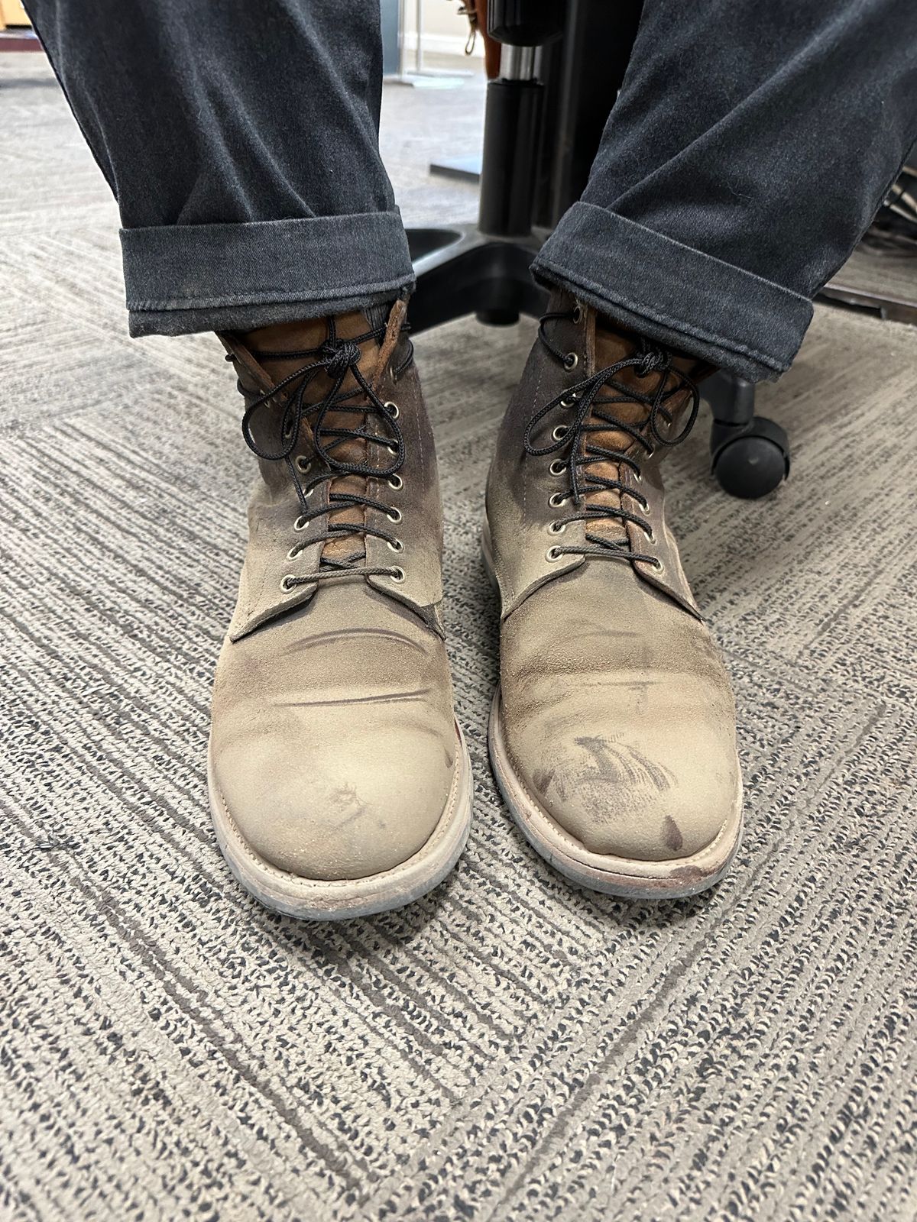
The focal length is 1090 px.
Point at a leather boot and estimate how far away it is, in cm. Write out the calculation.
Position in the image: (336, 635)
Opposite edges: (336, 321), (341, 913)
Size in pixels = √((341 − 336)² + (913 − 321)²) = 592 px
Real size ≈ 30.8 cm
Depth = focal length × real size / size in pixels = 1090 × 30.8 / 592 = 56.7 cm
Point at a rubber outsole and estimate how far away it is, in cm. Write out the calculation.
Position in the image: (348, 889)
Opposite edges: (236, 879), (464, 845)
Size in pixels = √((464 − 236)² + (879 − 845)²) = 231 px
Real size ≈ 10.5 cm
Depth = focal length × real size / size in pixels = 1090 × 10.5 / 231 = 49.5 cm
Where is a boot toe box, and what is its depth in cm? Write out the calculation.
Position in the image: (334, 802)
Opposite edges: (224, 804), (446, 802)
Size in pixels = √((446 − 224)² + (804 − 802)²) = 222 px
Real size ≈ 10.3 cm
Depth = focal length × real size / size in pixels = 1090 × 10.3 / 222 = 50.6 cm
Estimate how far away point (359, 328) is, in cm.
60.1
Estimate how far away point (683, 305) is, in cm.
60.1
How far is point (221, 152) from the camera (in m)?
0.533
